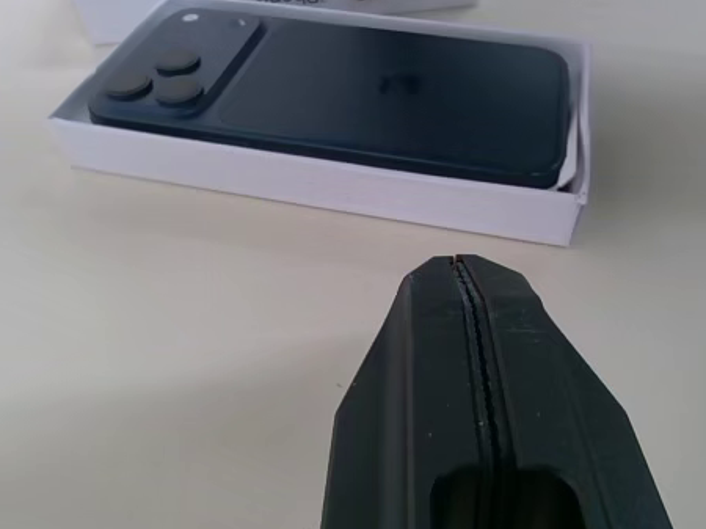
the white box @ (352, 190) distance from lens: 18.0 cm
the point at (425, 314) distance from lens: 7.5 cm
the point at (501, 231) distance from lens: 17.8 cm
